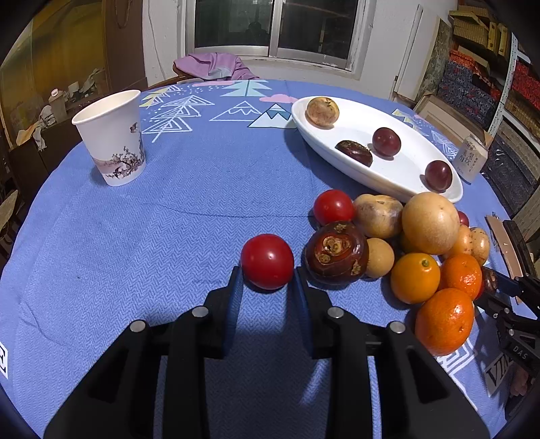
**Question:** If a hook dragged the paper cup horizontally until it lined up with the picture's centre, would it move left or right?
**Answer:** Right

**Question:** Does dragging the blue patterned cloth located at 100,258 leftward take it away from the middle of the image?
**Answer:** Yes

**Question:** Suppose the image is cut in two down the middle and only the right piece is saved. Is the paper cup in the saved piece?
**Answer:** No

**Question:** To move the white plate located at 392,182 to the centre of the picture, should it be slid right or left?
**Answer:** Left

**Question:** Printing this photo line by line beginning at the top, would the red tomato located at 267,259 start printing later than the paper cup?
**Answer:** Yes

